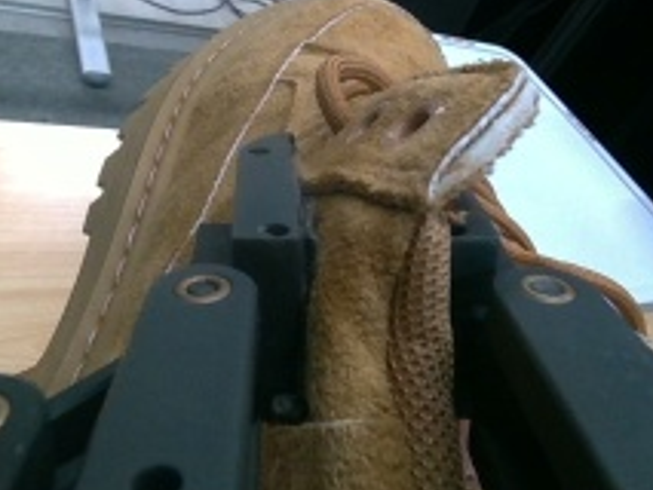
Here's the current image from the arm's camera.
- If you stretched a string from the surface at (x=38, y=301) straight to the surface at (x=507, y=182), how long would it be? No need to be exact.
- 302 millimetres.
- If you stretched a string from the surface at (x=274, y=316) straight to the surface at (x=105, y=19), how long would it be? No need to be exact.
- 1851 millimetres.
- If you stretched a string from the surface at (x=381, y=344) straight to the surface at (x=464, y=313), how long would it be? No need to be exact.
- 12 millimetres.
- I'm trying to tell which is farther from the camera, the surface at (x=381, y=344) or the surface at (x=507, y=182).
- The surface at (x=507, y=182).
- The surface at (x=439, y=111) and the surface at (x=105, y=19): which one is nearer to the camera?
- The surface at (x=439, y=111).
